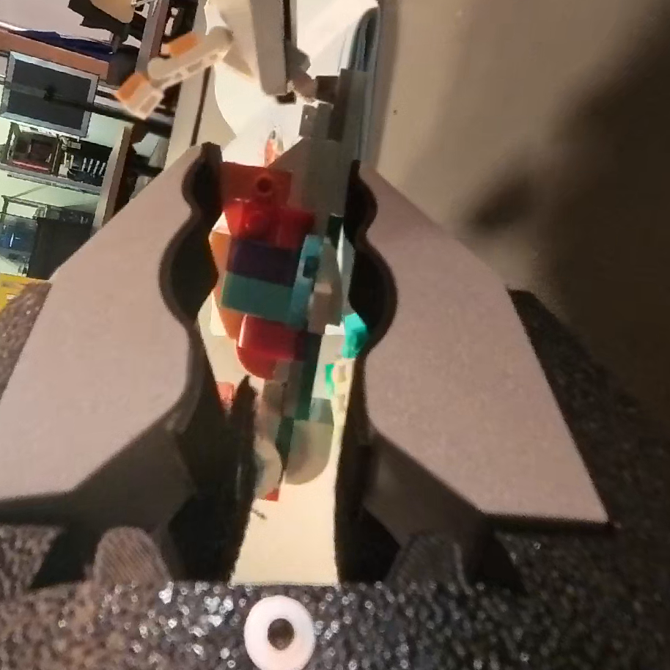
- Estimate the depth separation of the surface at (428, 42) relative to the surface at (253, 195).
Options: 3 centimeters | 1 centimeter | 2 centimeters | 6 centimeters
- 6 centimeters
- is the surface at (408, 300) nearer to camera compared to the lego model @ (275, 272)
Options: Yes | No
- Yes
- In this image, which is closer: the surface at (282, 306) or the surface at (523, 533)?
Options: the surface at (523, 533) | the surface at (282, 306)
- the surface at (523, 533)
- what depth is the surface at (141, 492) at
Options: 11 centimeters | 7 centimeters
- 7 centimeters
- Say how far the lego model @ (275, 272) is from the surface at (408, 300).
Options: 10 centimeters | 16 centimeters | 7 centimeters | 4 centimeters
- 4 centimeters
